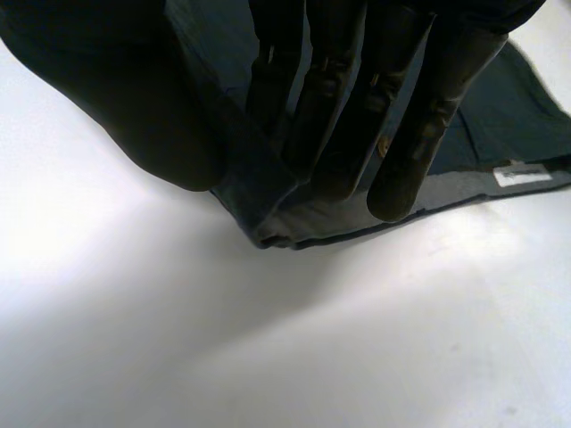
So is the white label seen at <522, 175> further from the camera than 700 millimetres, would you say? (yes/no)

No.

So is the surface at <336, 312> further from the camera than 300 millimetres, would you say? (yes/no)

No.

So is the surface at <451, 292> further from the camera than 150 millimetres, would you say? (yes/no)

Yes.

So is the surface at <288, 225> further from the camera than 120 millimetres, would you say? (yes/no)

Yes.

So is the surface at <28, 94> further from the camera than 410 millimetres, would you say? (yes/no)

No.

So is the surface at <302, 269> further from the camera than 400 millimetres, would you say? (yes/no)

No.

